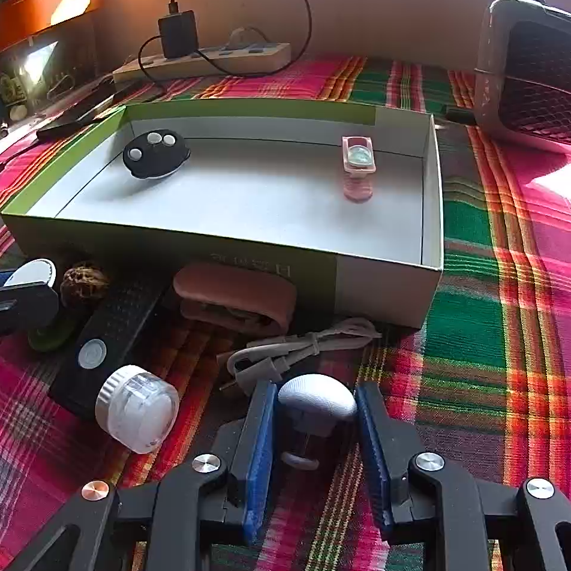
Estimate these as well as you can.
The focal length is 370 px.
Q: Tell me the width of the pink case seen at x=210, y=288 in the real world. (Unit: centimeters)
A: 2.5
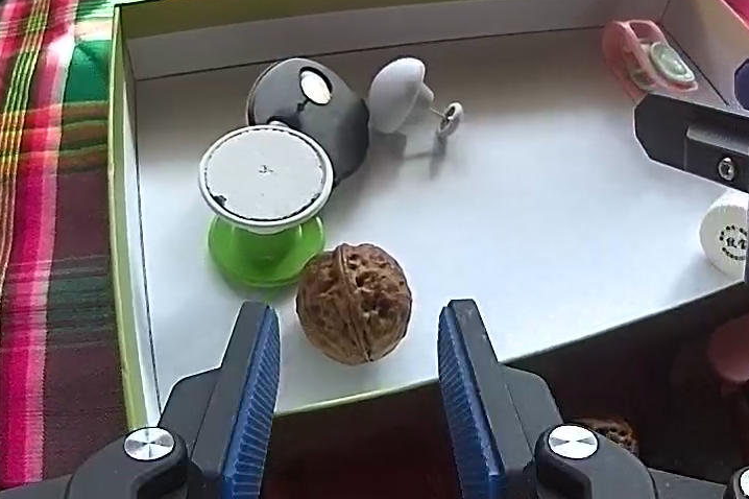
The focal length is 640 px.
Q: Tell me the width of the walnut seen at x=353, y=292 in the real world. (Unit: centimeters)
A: 2.8
